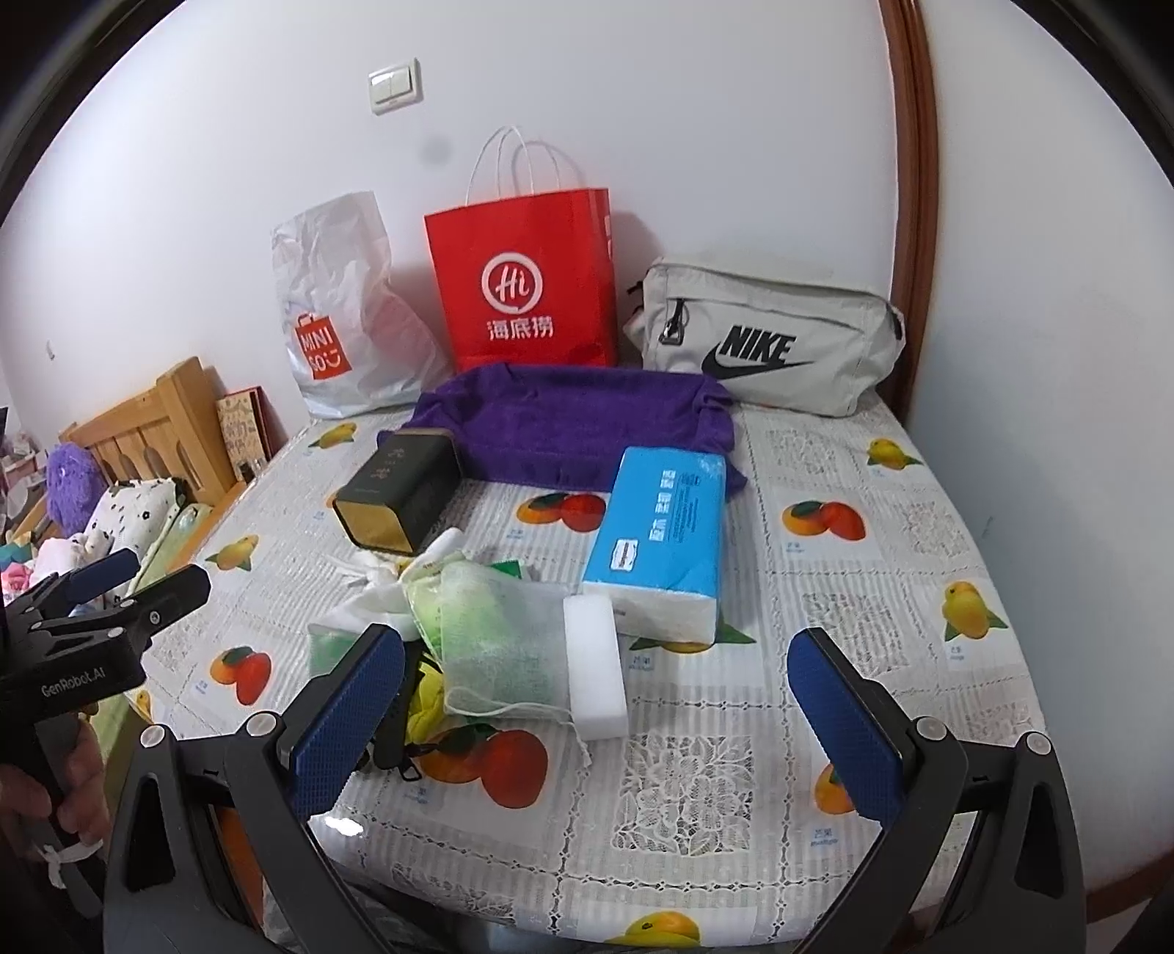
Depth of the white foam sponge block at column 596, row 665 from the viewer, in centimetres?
Its depth is about 24.0 centimetres.
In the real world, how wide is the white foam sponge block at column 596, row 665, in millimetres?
My estimate is 30 millimetres.
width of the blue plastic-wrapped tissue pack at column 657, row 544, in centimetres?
8.8 centimetres or so.
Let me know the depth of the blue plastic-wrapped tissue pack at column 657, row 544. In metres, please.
It's roughly 0.300 metres from the lens.
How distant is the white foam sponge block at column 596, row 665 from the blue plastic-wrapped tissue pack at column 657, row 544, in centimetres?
About 9.6 centimetres.
